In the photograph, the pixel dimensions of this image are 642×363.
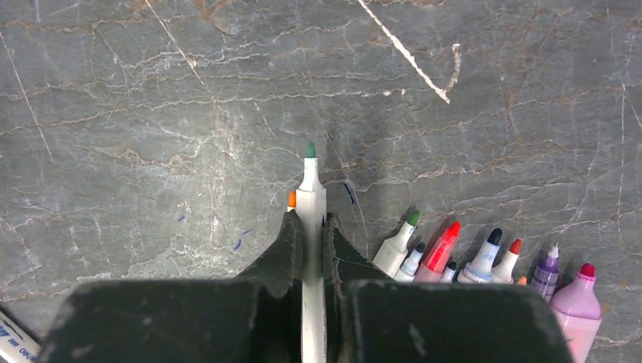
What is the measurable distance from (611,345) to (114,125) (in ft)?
0.91

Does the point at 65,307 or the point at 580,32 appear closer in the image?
the point at 65,307

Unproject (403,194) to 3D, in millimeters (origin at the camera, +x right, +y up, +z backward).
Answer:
(40, -6, -157)

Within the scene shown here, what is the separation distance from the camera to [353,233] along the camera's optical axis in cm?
16.4

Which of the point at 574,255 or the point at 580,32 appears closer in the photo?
the point at 580,32

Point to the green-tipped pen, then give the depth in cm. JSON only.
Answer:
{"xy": [310, 188], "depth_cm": 14.0}

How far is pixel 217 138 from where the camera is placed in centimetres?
15.6

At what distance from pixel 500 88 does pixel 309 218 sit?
0.10m

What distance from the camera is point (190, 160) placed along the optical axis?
0.16 meters

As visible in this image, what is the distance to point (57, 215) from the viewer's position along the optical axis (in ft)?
0.56

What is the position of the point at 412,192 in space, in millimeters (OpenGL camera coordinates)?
(45, -5, -157)

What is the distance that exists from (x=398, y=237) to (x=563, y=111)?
0.304 ft

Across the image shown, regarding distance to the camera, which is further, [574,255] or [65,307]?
[574,255]

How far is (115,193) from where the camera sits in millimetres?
165

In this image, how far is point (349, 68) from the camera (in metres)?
0.14

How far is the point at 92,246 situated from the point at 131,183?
0.146ft

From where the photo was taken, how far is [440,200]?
0.16m

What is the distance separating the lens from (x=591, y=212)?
0.15 meters
